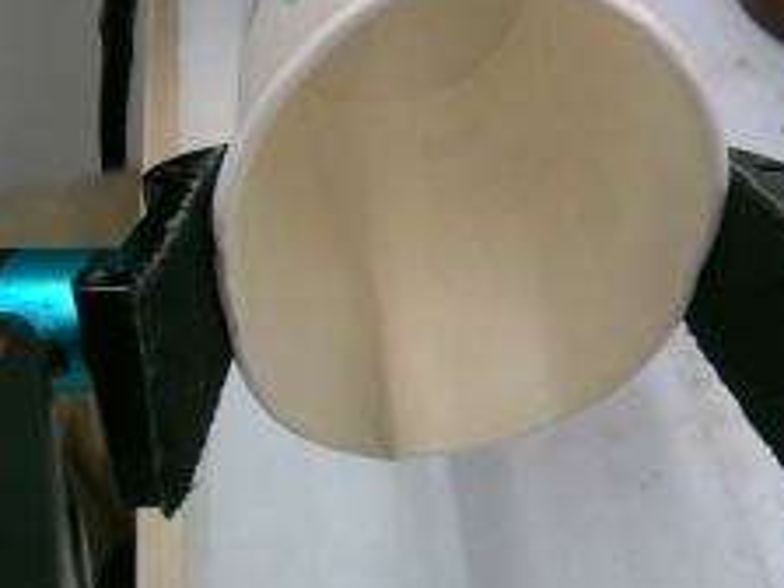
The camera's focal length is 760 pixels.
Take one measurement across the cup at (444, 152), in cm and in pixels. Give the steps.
Physical size ≈ 5.4 cm
Edge pixels: (237, 126), (727, 189)
Size in pixels = √((727 − 237)² + (189 − 126)²) = 494 px
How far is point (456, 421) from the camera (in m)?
0.107
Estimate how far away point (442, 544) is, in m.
0.193
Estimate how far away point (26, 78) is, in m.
1.407
